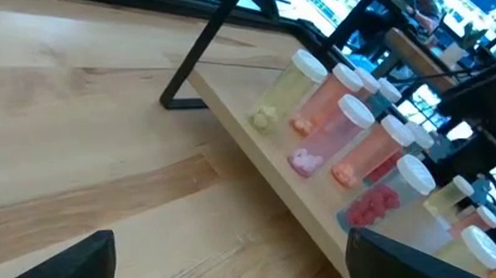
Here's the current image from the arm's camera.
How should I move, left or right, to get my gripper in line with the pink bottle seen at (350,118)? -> Right
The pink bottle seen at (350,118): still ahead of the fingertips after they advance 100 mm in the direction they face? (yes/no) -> Yes
